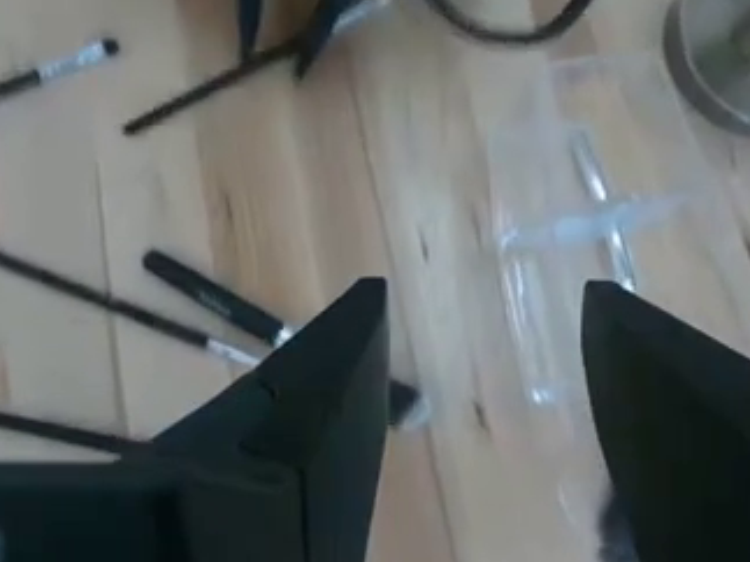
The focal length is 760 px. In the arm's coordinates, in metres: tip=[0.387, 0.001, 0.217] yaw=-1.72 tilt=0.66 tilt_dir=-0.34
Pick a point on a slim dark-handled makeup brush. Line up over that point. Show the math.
Slim dark-handled makeup brush: at (101, 52)
Spot straight below the gripper: (361, 363)
Error right in the image: about -0.124 m
Error up in the image: about 0.139 m
Image right, in the arm's axes = (cos(yaw), sin(yaw)) = (cos(-1.72), sin(-1.72)) = (-0.149, -0.989)
Image up, in the arm's axes = (-sin(yaw), cos(yaw)) = (0.989, -0.149)
Move = error right * image right + error up * image up = -0.124 * (-0.149, -0.989) + 0.139 * (0.989, -0.149) = (0.156, 0.102) m
Target = tip + move = (0.387, 0.001) + (0.156, 0.102) = (0.543, 0.103) m
Length of the move = sqrt(0.156^2 + 0.102^2) = 0.186 m
Lined up before moving (within 0.02 m)? 0.186 >= 0.02, so no
